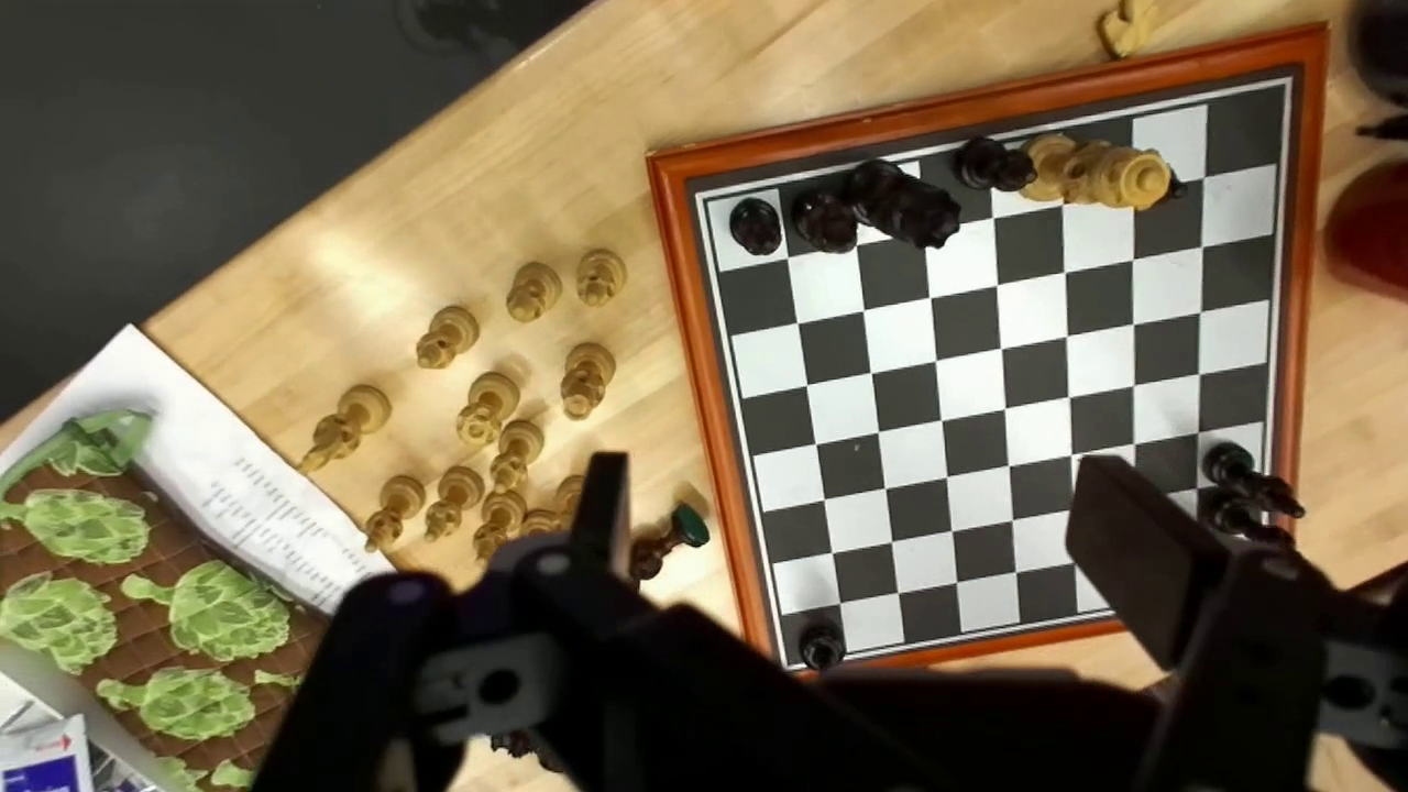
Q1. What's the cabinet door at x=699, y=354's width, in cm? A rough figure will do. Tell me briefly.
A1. I can't spot any cabinet door.

Q2. Could you estimate how far the board at x=974, y=386 is from the camera, in cm? A rough figure will do. Tell me briefly.
A2. Looks like 49 centimetres.

